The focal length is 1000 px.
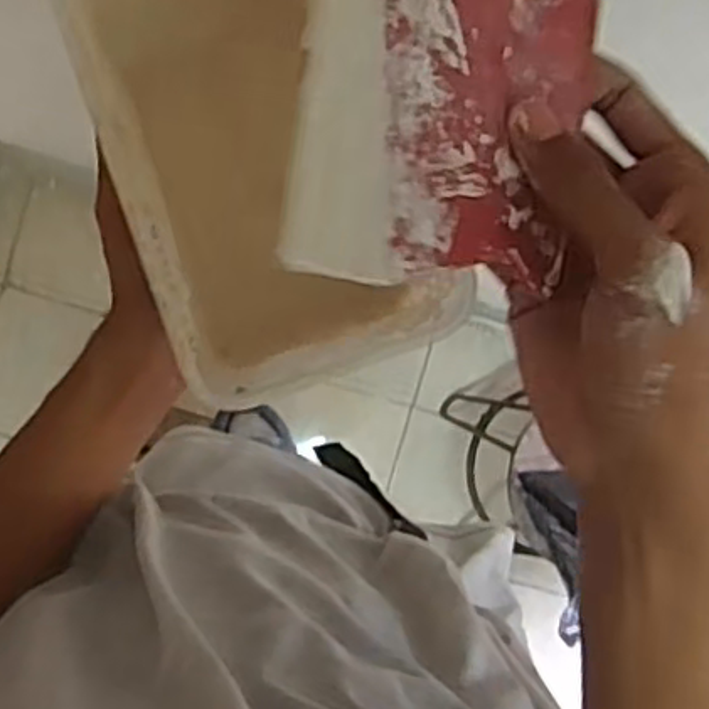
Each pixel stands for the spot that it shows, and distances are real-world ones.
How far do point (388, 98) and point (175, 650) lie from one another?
199mm

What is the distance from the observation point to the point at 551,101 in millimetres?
352

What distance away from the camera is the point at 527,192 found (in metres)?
0.342

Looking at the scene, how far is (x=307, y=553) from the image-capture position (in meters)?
0.476

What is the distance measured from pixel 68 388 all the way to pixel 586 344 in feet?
0.808

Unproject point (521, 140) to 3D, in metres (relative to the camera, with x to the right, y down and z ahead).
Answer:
(0.053, -0.068, 0.337)

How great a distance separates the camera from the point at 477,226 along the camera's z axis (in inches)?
13.07

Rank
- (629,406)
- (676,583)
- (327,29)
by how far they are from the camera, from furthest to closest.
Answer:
1. (676,583)
2. (629,406)
3. (327,29)

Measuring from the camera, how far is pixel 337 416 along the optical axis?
209.4 centimetres

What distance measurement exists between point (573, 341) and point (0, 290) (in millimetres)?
1879

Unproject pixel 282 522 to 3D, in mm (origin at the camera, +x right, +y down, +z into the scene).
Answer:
(-37, 86, 505)

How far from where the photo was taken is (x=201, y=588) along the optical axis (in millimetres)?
408

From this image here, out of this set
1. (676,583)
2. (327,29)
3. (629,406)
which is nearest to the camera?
(327,29)

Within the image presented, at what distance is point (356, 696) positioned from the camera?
355 mm

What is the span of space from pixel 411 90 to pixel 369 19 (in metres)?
0.024

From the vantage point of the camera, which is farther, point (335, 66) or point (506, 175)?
point (506, 175)

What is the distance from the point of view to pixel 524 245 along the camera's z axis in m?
0.343

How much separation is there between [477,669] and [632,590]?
0.294 feet

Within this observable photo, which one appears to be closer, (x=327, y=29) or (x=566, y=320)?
(x=327, y=29)

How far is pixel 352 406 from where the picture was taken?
82.84 inches

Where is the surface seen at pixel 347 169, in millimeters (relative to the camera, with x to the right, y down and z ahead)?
(-3, -54, 303)

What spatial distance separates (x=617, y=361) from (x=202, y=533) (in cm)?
22.0

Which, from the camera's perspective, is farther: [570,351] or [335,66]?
[570,351]
